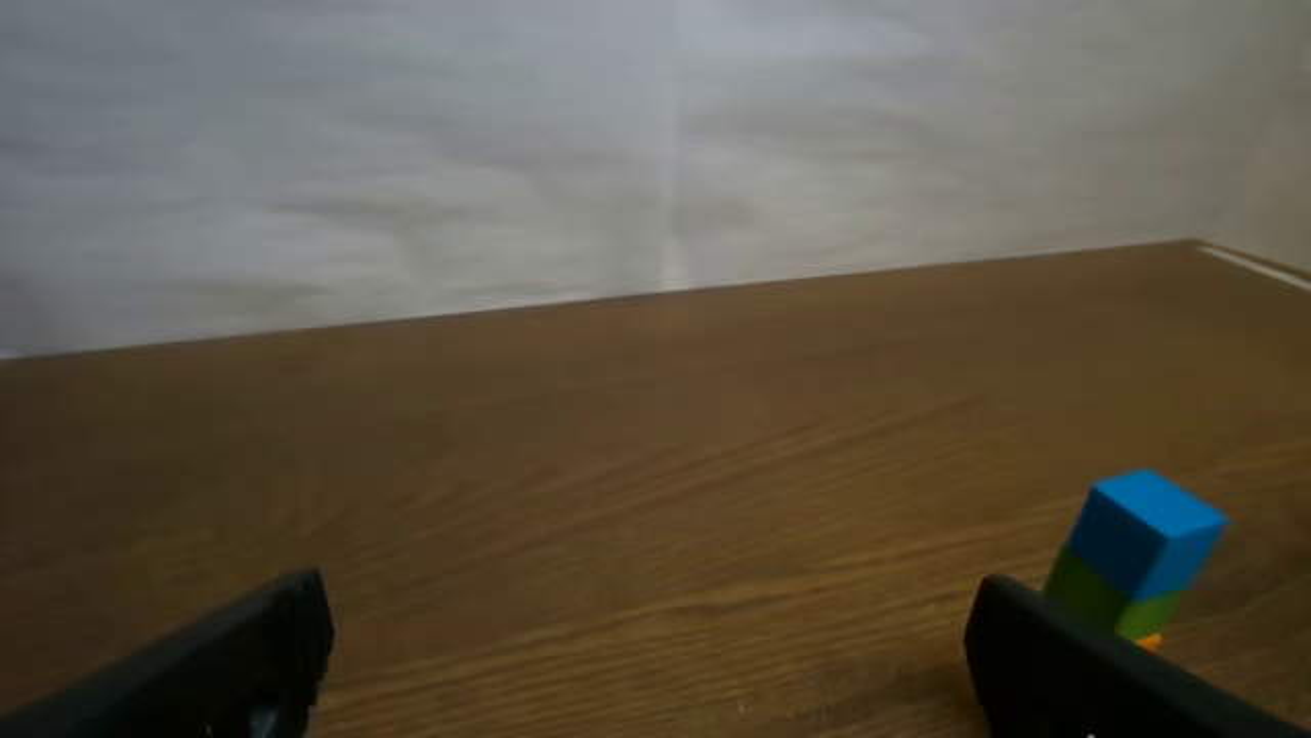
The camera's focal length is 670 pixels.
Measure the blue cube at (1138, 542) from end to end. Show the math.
Real span ≈ 3.9 cm
Edge pixels: (1113, 586), (1173, 484)
Apparent span = sqrt((1173 - 1113)^2 + (586 - 484)^2) = 118 px
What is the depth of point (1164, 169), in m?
0.833
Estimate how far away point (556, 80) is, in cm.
56.4
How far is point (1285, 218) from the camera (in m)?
0.882
